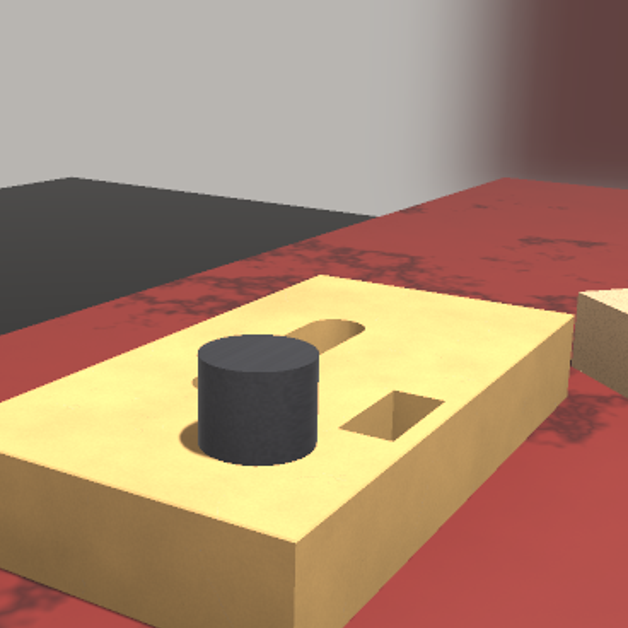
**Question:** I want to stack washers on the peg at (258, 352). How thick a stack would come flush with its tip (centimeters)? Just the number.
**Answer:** 2.5

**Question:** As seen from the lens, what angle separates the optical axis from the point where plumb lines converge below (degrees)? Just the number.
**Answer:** 74

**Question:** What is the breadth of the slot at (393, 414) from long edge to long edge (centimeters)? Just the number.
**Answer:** 1.7

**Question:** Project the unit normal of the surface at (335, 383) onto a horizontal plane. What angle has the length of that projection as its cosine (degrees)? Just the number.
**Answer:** 90

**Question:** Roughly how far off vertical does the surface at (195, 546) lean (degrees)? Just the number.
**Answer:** 0

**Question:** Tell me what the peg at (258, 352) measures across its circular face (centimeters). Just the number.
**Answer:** 3.2

